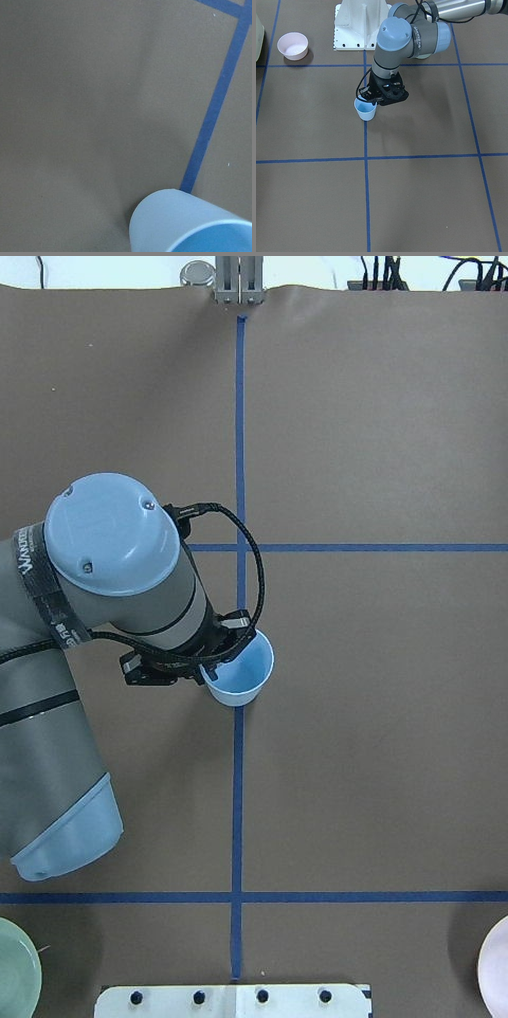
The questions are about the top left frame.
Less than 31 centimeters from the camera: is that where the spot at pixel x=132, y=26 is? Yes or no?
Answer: Yes.
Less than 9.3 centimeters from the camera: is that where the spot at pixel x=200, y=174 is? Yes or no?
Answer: No.
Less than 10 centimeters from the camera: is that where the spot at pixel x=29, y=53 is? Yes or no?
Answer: No.
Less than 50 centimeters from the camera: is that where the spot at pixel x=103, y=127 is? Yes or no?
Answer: Yes.
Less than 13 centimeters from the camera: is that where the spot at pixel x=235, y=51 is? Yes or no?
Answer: No.
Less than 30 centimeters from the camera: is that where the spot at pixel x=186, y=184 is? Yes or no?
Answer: Yes.
